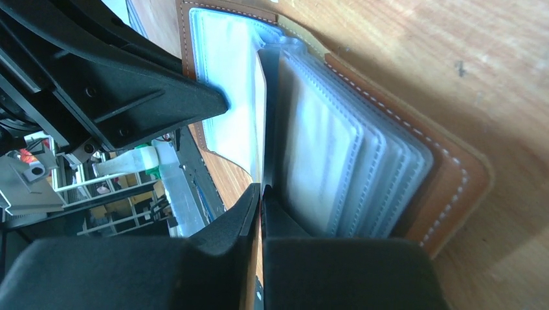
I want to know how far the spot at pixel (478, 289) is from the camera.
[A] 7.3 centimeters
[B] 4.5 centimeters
[A]
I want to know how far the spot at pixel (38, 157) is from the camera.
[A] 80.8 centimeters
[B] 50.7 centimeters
[A]
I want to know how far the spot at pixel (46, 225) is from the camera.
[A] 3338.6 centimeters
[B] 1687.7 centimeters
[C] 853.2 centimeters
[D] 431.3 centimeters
[D]
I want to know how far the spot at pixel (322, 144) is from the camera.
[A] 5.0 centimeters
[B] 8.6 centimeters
[B]
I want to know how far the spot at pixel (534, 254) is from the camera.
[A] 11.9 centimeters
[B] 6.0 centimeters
[B]
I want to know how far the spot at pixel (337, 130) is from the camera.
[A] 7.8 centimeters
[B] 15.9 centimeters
[A]
